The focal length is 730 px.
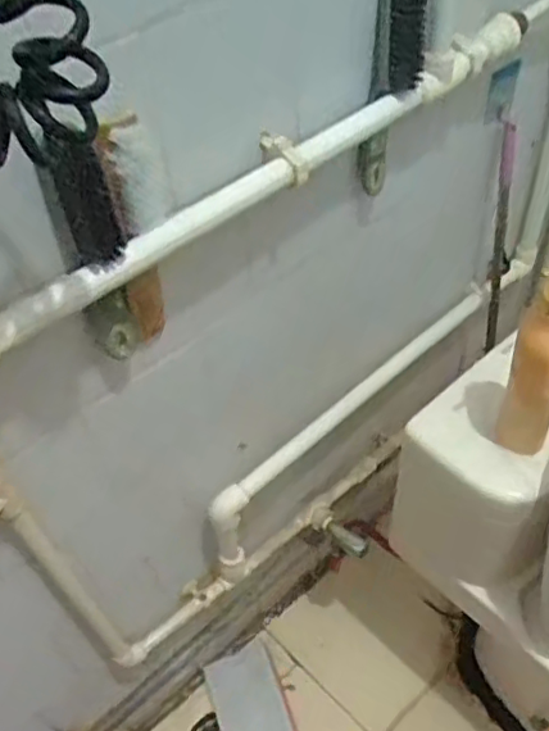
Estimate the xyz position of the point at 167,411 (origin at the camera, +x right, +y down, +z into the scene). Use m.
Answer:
(-0.119, 0.054, 0.835)

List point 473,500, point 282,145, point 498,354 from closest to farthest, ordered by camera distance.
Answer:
1. point 282,145
2. point 473,500
3. point 498,354

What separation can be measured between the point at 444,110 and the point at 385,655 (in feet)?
3.096

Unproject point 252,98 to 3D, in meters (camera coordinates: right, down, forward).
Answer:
(-0.021, -0.286, 0.846)

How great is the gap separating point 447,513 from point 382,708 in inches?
24.15

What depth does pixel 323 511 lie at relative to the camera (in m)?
1.129

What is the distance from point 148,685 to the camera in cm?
108.8

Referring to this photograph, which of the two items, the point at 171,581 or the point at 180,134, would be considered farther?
the point at 171,581

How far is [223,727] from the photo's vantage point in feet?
4.018

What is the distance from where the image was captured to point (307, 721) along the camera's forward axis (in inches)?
48.30

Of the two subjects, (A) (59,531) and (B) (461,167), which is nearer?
(A) (59,531)

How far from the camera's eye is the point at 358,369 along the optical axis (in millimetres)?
1087

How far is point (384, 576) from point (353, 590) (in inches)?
2.58

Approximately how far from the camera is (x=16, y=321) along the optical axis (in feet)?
1.878

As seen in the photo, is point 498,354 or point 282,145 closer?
point 282,145

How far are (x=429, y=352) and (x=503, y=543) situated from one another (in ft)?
1.472

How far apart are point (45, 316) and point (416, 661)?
1027 mm

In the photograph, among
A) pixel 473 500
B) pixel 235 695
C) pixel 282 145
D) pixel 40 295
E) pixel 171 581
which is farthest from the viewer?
pixel 235 695

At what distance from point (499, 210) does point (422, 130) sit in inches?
10.24

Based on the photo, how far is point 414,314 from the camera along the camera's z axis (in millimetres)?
1105

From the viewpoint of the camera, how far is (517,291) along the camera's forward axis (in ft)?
4.091

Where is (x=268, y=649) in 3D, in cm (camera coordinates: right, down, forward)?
(-1.2, 52.5, 129.3)

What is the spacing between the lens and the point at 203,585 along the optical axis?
1061 mm
